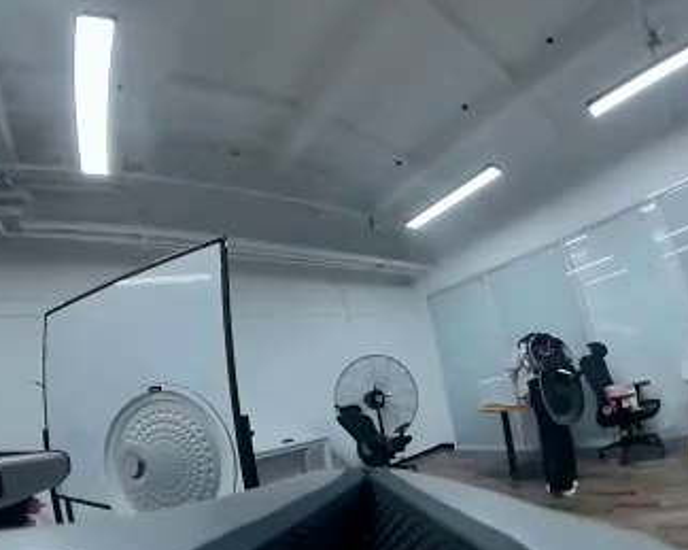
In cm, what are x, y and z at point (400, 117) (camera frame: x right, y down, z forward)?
(57.4, -168.7, 325.8)

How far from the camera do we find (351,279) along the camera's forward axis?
4468mm

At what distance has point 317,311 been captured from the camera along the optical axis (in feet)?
13.01

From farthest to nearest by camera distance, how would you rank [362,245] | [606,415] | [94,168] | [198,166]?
[362,245] > [198,166] > [606,415] > [94,168]

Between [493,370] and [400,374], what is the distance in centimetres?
186.1

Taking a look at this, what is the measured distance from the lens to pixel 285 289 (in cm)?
385.2

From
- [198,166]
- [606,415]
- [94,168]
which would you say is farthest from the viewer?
[198,166]

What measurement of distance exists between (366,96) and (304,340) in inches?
106.24

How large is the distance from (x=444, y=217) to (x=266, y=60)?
326.4 cm

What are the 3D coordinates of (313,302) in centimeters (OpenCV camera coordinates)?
(-38.7, 34.1, 399.4)

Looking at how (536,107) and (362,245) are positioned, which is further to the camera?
(362,245)

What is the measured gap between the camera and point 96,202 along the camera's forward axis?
9.286 feet

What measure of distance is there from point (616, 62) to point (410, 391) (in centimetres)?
382.8

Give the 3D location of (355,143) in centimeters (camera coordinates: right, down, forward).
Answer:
(11.8, -149.7, 355.3)

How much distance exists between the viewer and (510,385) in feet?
8.22

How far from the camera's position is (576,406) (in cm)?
193.5

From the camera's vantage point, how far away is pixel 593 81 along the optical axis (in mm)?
2543

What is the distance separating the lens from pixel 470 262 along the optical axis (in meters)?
4.27

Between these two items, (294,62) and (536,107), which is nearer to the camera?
(294,62)

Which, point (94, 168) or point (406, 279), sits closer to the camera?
point (94, 168)

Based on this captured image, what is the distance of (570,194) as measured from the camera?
3194mm

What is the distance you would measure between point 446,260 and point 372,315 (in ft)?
4.59

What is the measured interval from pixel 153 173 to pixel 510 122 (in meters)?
3.96
